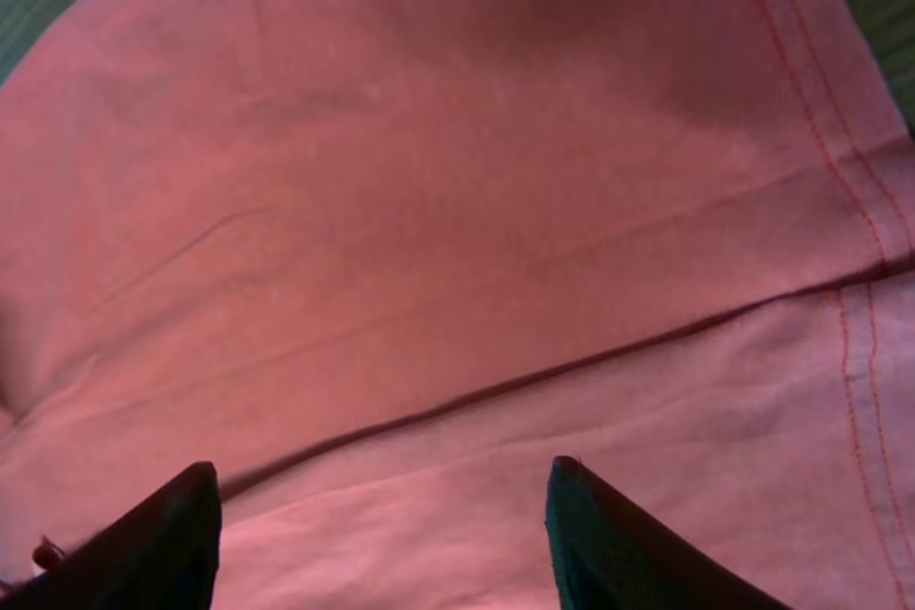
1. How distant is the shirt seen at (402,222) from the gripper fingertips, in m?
It's 0.135 m.
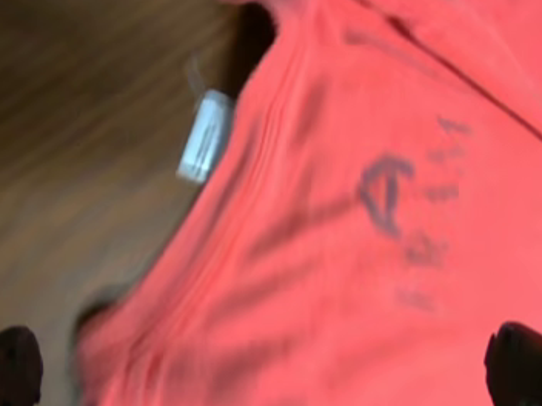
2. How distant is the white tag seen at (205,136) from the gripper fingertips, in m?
It's 0.121 m.
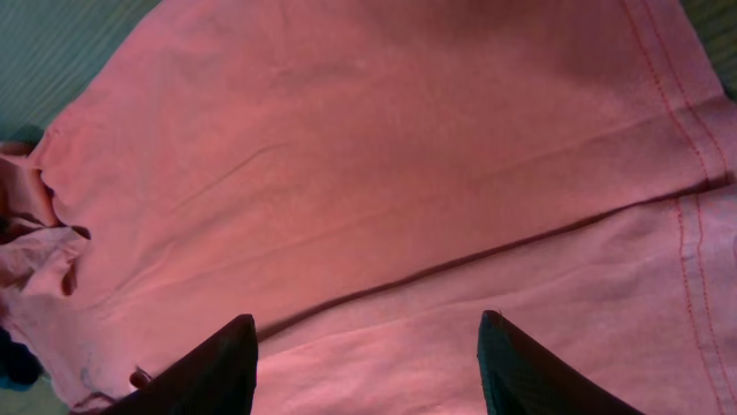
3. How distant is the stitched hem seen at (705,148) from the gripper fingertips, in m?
It's 0.166 m.
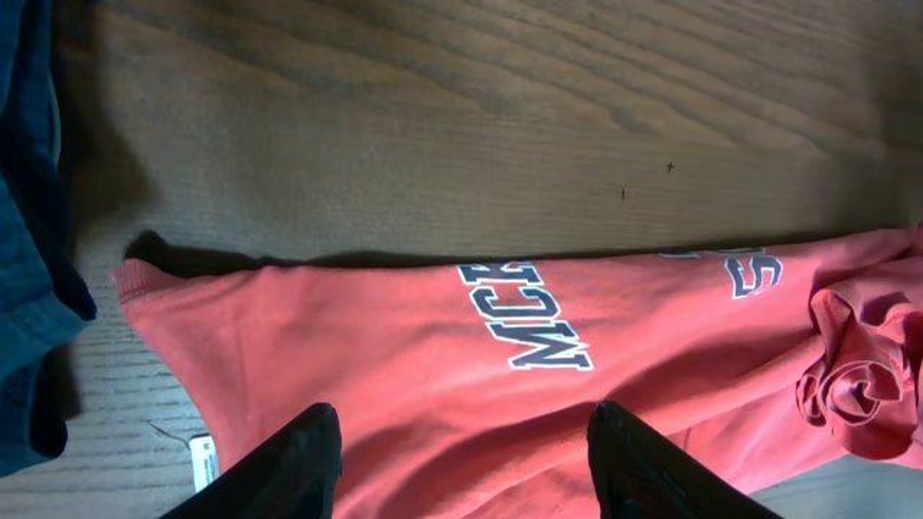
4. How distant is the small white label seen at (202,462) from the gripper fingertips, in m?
It's 0.173 m.
